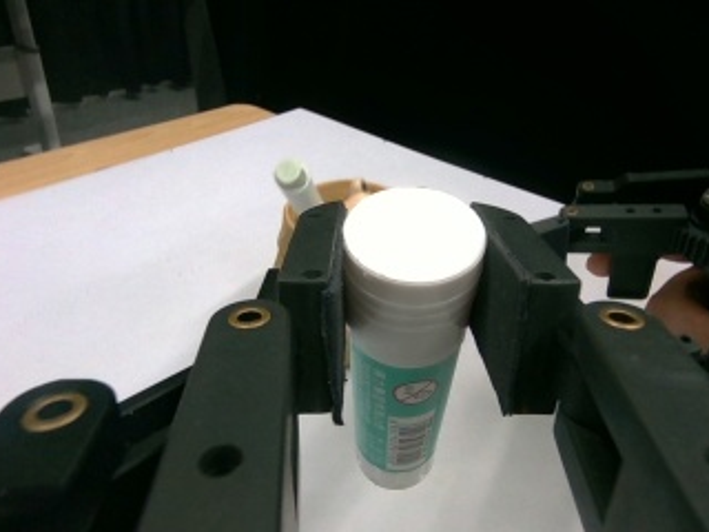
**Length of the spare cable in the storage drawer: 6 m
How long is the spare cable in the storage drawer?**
The spare cable in the storage drawer is 6 m long.

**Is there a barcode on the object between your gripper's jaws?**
Yes, there is a barcode on its label.

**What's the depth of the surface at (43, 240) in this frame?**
329 mm.

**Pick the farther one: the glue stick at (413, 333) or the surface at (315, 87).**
The surface at (315, 87).

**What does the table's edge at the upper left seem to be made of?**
It seems to be made of wood.

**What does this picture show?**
Your black gripper is holding a white tube with a teal label above a white surface, with a round tan container holding a pale green-capped item behind it and a hand with another black device at the right.

